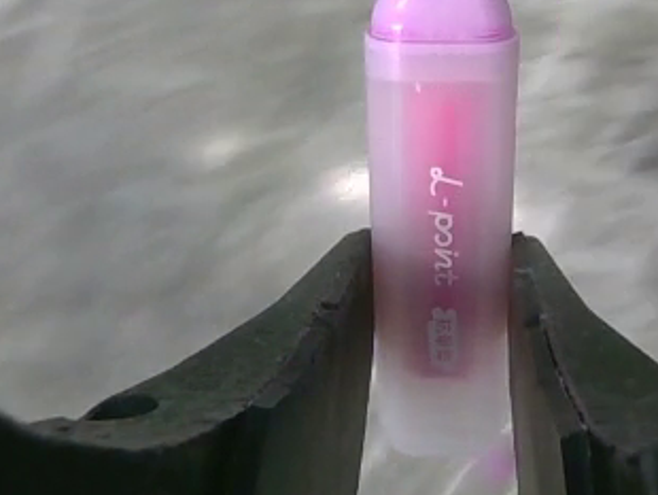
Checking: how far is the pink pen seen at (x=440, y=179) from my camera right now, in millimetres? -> Approximately 130mm.
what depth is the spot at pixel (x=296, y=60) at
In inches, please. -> Approximately 10.8in.
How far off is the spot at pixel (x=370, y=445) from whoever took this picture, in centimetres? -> Approximately 30.3cm.
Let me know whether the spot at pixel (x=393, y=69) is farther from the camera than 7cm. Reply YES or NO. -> YES.
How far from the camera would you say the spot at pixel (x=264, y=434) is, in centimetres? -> Approximately 7.2cm.
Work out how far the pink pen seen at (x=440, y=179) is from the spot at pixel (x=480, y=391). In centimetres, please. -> Approximately 4.2cm.
